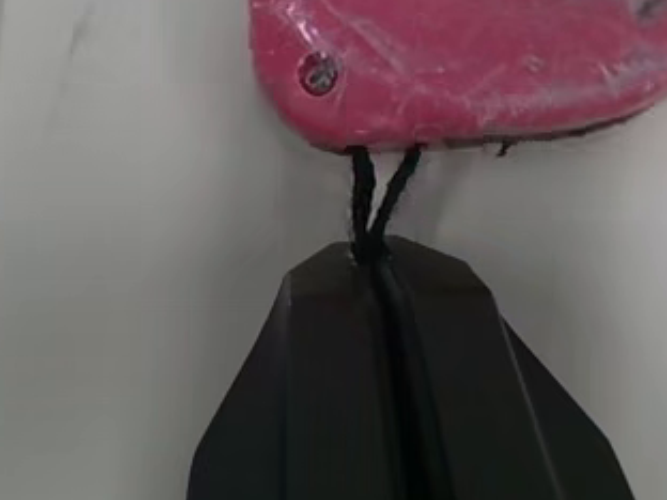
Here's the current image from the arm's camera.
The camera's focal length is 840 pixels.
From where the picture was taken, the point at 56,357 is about 0.11 metres away.
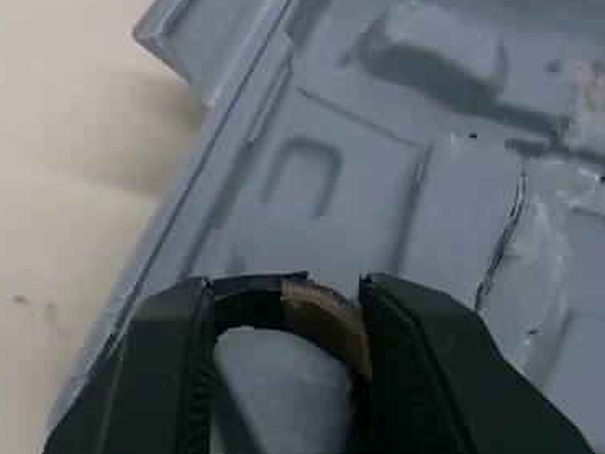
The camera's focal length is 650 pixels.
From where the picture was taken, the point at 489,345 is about 0.08 metres away.
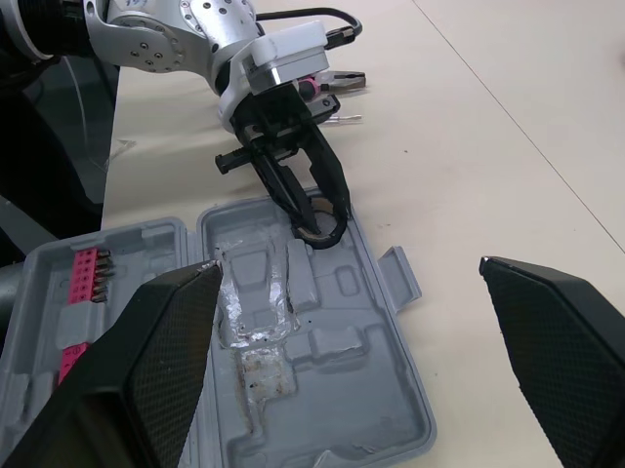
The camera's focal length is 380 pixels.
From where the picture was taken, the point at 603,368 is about 0.06 metres away.
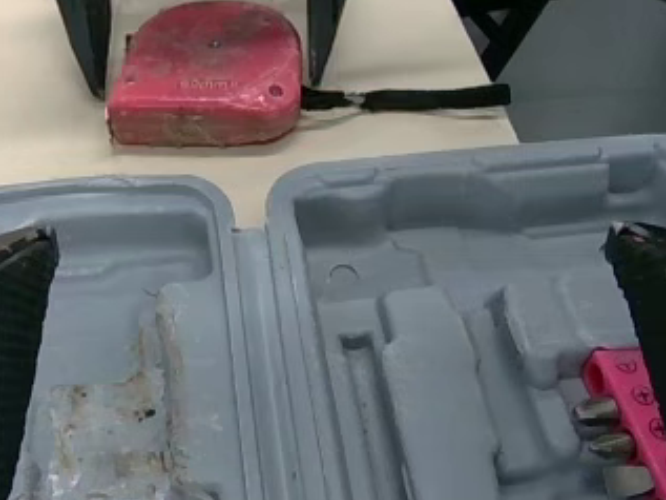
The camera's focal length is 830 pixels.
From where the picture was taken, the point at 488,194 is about 0.22 metres away.
